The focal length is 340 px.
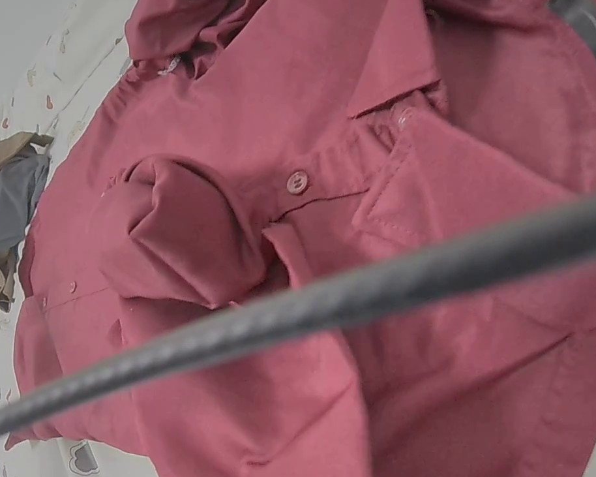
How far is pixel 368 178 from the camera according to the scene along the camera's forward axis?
14.8 cm

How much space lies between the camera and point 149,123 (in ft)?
1.01

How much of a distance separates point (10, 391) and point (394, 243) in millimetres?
758

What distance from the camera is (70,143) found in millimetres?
543

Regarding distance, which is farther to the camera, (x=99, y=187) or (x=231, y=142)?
(x=99, y=187)

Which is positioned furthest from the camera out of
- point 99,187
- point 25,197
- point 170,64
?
point 25,197

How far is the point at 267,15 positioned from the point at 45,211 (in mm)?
483

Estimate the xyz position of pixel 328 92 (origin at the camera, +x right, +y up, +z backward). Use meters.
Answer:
(0.017, 0.073, -0.174)

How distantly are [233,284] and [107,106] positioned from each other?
36.3cm

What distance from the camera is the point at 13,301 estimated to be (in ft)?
1.92

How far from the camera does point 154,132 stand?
294mm

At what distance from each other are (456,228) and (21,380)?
571 millimetres

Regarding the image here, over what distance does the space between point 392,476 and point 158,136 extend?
0.980ft

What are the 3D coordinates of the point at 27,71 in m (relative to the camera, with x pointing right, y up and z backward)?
(-0.832, 0.616, -0.871)

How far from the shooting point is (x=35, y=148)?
2.208 feet

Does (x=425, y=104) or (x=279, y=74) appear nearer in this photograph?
(x=425, y=104)

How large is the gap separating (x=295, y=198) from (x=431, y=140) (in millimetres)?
70

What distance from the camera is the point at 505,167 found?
0.316 feet

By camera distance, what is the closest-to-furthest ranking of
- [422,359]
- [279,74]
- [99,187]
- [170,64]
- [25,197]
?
1. [422,359]
2. [279,74]
3. [170,64]
4. [99,187]
5. [25,197]

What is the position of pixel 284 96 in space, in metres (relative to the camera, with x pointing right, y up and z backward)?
(-0.005, 0.079, -0.191)

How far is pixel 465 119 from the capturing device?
0.407 feet

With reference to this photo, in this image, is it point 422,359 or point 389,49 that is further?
point 389,49

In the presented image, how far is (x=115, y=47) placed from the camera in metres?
0.53
